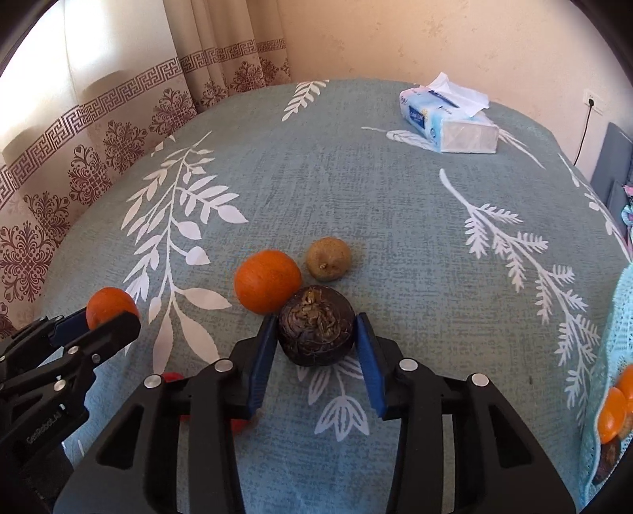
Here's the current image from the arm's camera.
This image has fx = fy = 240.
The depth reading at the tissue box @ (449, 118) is 0.198 m.
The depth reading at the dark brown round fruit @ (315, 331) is 0.106 m.
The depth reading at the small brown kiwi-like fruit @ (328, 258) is 0.141 m.
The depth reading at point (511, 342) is 0.106 m.
